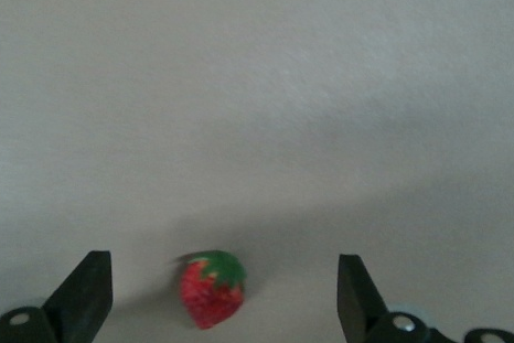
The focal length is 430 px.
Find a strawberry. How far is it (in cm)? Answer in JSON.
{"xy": [212, 288], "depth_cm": 19.4}
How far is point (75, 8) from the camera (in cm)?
21.4
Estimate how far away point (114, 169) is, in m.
0.21
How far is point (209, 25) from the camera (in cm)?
22.8
